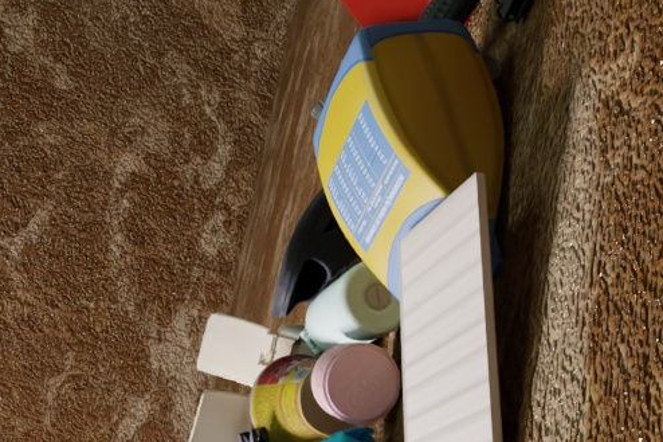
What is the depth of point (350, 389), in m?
1.016
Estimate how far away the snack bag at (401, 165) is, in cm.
92.5
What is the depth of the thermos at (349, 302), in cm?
114.1
